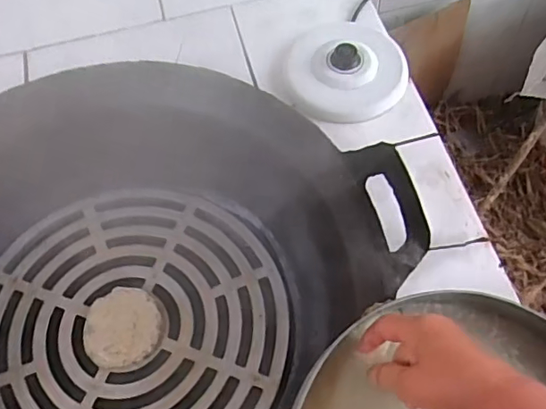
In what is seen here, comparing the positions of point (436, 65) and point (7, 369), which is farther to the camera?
point (436, 65)

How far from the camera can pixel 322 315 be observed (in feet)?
2.070

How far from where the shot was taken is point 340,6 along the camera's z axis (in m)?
0.782

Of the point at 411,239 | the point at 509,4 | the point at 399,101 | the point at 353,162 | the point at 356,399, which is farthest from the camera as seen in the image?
the point at 509,4

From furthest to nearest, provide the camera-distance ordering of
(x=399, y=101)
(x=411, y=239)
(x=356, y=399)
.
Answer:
(x=399, y=101) → (x=411, y=239) → (x=356, y=399)

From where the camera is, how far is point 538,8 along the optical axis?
4.201 feet

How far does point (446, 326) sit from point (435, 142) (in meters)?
0.296

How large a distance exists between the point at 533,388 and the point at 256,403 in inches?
13.16

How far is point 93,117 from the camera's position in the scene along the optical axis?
28.79 inches

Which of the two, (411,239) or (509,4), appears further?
(509,4)

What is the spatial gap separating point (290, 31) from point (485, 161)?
828 millimetres

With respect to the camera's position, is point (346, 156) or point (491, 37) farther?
point (491, 37)

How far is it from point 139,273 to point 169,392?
156mm

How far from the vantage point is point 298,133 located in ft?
2.152

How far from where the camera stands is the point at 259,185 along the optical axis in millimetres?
722

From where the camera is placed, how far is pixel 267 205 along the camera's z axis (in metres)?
0.722

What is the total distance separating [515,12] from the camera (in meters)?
1.288

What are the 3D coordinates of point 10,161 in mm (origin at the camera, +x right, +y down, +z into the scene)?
(-337, -56, 710)

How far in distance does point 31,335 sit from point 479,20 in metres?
1.161

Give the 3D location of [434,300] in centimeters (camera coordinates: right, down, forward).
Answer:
(15.7, 9.3, 52.7)

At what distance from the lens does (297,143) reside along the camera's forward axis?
661 millimetres

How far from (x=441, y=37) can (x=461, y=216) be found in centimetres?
78.0

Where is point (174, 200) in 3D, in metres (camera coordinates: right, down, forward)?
(-0.137, -0.006, 0.764)
